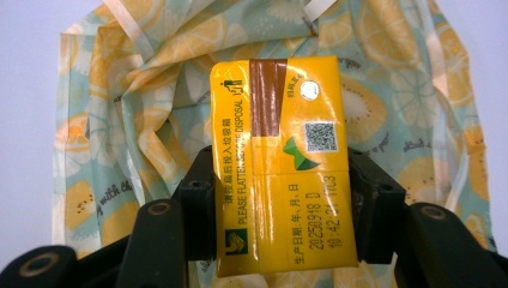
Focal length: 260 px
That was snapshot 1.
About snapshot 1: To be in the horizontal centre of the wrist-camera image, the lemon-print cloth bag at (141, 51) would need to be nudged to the right.
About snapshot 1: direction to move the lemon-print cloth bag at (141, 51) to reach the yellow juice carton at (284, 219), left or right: right
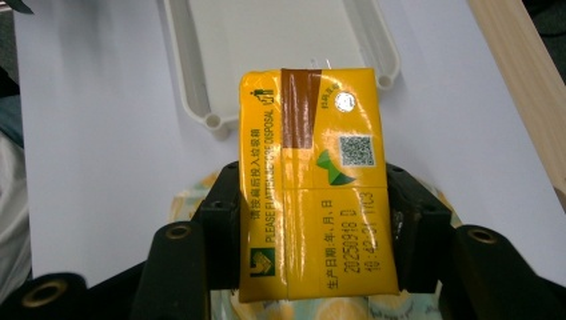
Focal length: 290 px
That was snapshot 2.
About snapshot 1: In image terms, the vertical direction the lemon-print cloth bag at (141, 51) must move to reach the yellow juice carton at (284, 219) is down.
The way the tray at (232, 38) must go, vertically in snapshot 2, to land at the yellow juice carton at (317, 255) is down.
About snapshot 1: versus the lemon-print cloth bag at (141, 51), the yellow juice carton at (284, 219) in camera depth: closer
